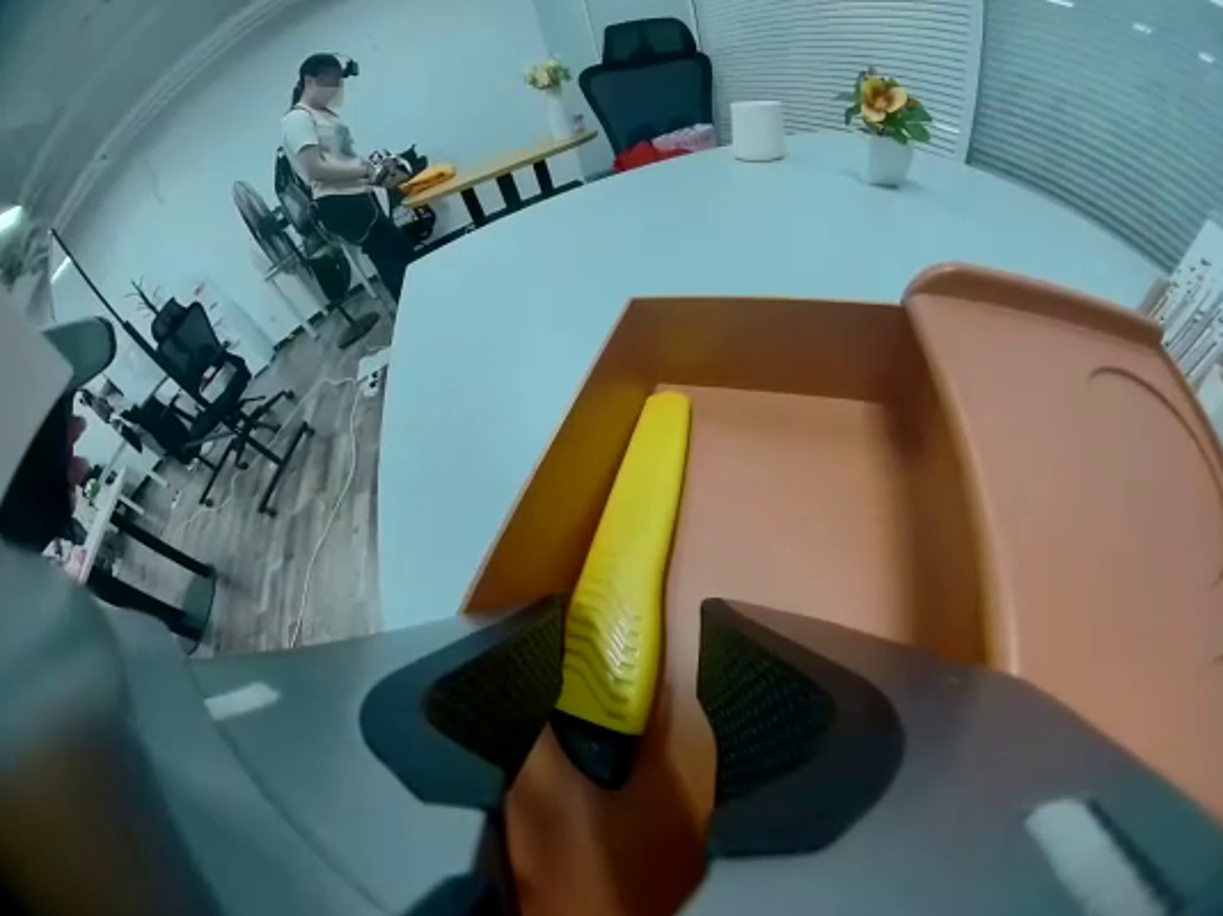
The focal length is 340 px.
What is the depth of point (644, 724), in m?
0.090
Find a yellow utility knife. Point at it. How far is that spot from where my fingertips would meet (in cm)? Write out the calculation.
Where the fingertips would meet: at (619, 596), depth ≈ 10.7 cm
Yellow utility knife: at (626, 534), depth ≈ 13.0 cm
Forward = object depth − fingertip depth = 13.0 − 10.7 = 2.3 cm
Right of the fingertips ≈ 0.1 cm
Down from the fingertips ≈ -1.4 cm
Straight-line distance = √(forward² + right² + down²) = √(2.3² + 0.1² + (-1.4)²) = 2.7 cm
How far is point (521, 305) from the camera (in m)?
0.283
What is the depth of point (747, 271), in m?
0.248
